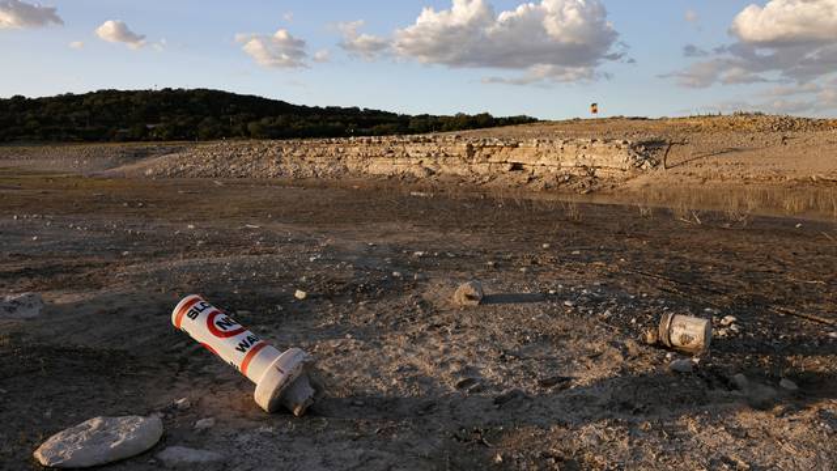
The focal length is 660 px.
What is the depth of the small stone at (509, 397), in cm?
380.5
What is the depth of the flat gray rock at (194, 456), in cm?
306.2
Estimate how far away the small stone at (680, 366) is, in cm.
402.7
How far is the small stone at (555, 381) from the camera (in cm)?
397.0
